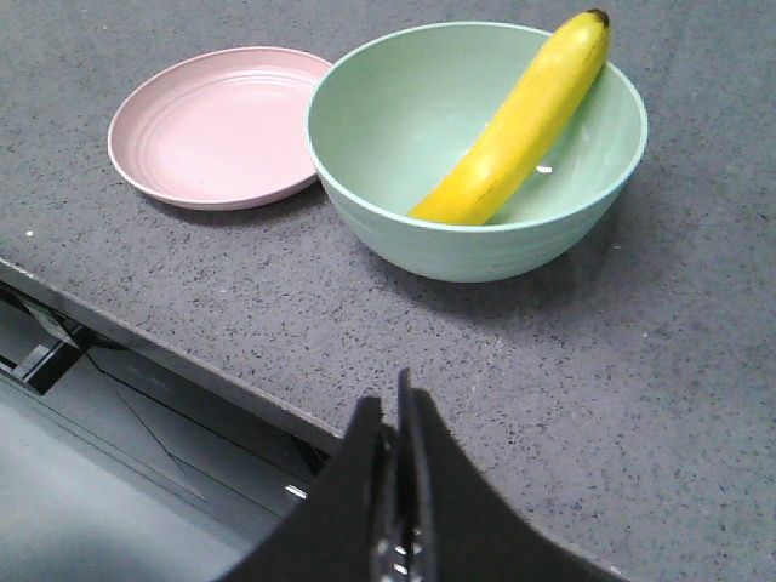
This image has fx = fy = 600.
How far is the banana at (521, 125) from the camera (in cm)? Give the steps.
Real span ~ 4.0 cm
Opposite edges: (500, 108), (550, 149)
Apparent span = sqrt((550 - 500)**2 + (149 - 108)**2) = 65 px
Distance = focal length * real span / apparent span = 600 * 4.0 / 65 = 36.9 cm
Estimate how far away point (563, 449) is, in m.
0.32
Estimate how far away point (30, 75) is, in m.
0.57
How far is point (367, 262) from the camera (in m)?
0.41
